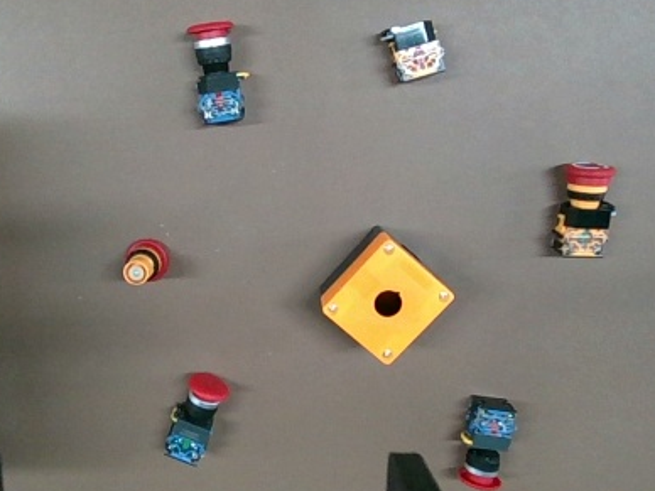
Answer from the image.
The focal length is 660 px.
I'd like the distance from the camera to the spot at pixel (184, 355). Give it in inches. Return JSON.
Answer: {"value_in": 23.0}
Not the pixel distance, the real one: how far is the spot at pixel (127, 304) from the spot at pixel (100, 196) in inches? Return JSON.
Answer: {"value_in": 3.9}
Camera distance of the spot at pixel (127, 304) in inches? Return JSON.
Answer: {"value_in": 22.5}
how far away is the spot at pixel (488, 422) from the camera in this shot
Give it in inches. Return JSON.
Answer: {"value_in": 23.1}
How far back from the lens is the spot at pixel (90, 319) in inches? Return JSON.
Answer: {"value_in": 22.5}
Depth reading at the spot at pixel (463, 53) in inches? Return JSON.
Answer: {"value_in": 21.3}
What depth does the camera see the spot at pixel (49, 188) at in inches? Return JSON.
Answer: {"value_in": 21.4}
Guess how far the spot at pixel (100, 196) is from the lens. Give it in inches. Return JSON.
Answer: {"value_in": 21.6}
